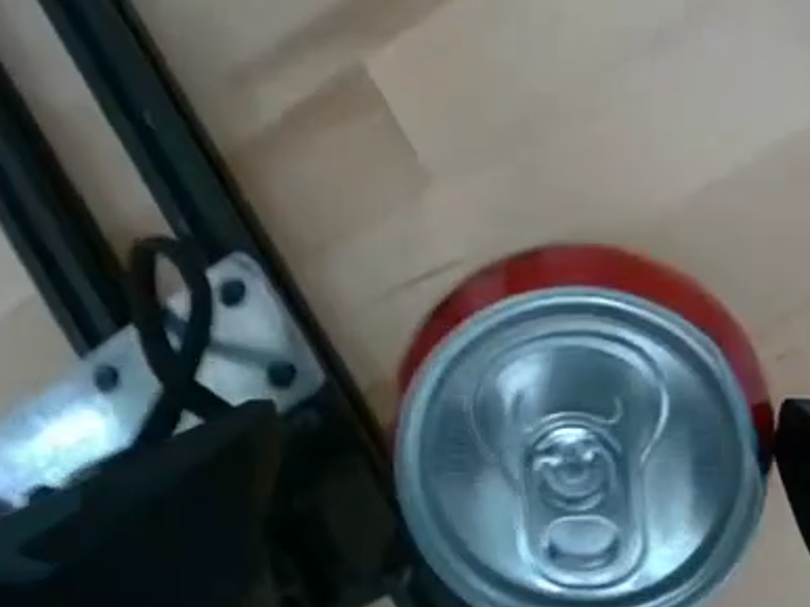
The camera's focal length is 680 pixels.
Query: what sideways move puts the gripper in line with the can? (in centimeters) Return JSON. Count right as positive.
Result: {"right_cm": 1}
